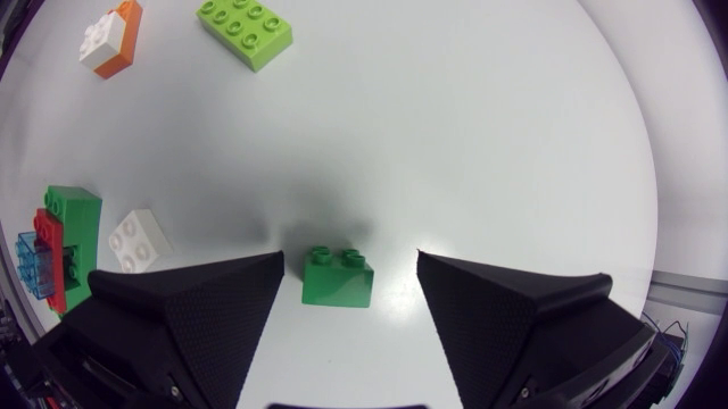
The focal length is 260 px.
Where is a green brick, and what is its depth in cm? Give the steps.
Pixel: (337, 274)
Endpoints: (303, 274), (372, 280)
Span in pixels = √((372 - 303)² + (280 - 274)²) = 69 px
Real span ≈ 3.2 cm
Distance from the camera = focal length × real span / span in pixels = 260 × 3.2 / 69 = 12.1 cm
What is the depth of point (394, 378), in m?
0.146
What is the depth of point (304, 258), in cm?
13.9
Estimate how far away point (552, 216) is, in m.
0.171
